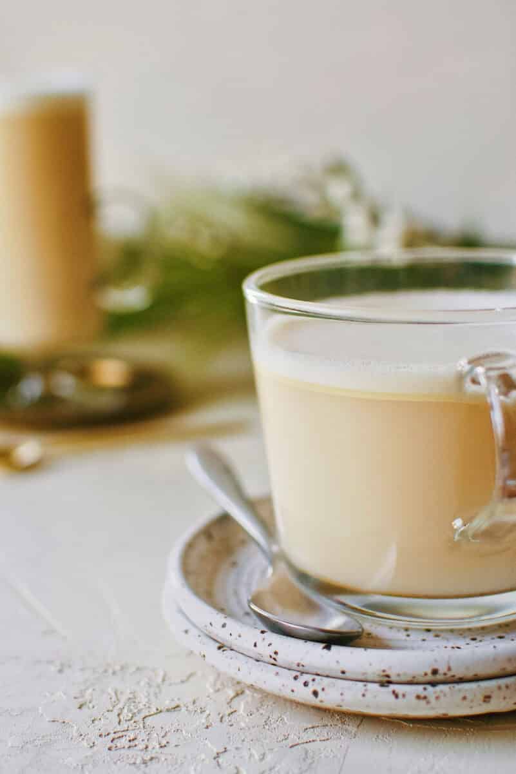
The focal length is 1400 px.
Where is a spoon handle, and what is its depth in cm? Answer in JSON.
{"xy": [229, 495], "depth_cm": 44.3}
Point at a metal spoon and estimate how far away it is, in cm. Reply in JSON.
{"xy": [279, 579], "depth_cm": 40.6}
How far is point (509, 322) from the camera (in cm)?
35.8
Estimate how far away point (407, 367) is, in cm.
36.5
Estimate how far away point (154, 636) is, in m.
0.40
